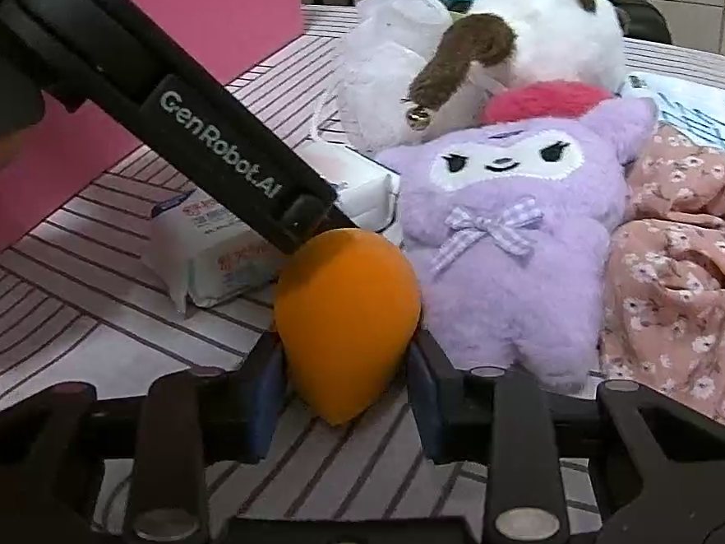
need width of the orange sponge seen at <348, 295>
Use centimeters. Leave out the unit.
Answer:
4.0
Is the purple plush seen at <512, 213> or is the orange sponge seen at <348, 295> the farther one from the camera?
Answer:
purple plush
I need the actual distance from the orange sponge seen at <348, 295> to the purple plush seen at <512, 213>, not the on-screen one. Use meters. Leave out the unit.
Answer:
0.054
